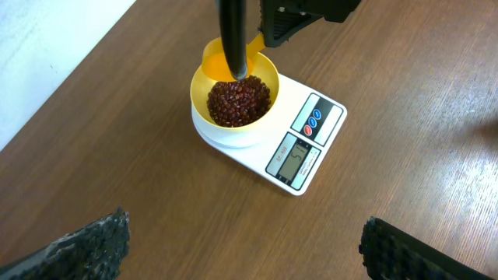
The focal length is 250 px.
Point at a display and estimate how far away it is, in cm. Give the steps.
Pixel: (294, 159)
Endpoints: (285, 177), (302, 146)
Apparent size = √((302 - 285)² + (177 - 146)²) = 35 px
True size ≈ 5.1 cm
Distance = focal length × true size / apparent size = 250 × 5.1 / 35 = 36.4 cm
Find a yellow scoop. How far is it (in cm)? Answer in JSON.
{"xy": [215, 66], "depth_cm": 30.5}
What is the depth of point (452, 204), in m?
0.33
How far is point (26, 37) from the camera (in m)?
0.40
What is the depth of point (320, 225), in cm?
34.3
